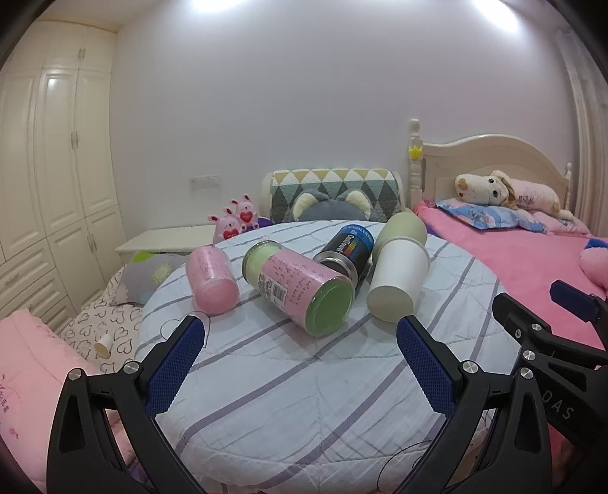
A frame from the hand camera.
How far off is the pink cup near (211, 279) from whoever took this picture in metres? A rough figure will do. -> Approximately 0.25 metres.
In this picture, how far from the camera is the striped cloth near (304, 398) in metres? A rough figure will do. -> Approximately 0.16 metres.
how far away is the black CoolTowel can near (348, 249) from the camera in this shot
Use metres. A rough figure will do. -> Approximately 0.28 metres.
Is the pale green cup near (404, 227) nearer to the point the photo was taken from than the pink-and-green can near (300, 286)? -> No.
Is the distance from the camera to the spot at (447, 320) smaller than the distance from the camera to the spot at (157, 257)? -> Yes.
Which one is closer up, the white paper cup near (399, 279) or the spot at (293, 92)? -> The white paper cup near (399, 279).
